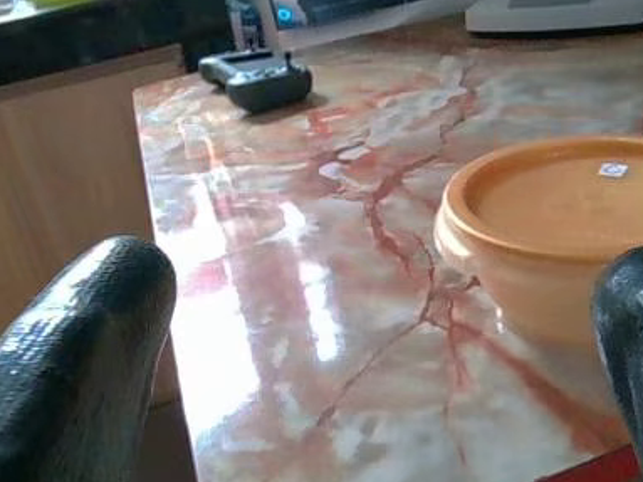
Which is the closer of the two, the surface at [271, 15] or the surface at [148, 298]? surface at [148, 298]
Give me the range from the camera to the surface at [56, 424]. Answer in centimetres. 6
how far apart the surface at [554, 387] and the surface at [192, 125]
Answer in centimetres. 51
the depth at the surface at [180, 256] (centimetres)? 42
